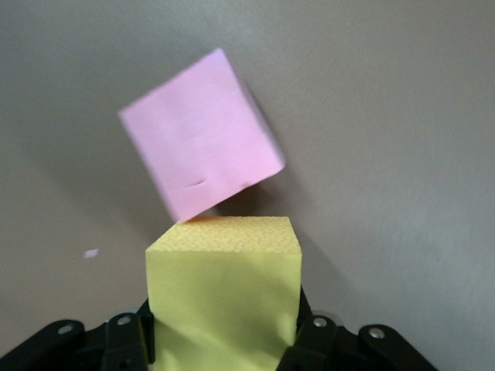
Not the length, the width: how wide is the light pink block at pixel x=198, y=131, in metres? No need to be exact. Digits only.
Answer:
0.06
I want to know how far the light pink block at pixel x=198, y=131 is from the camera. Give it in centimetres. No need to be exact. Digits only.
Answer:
15
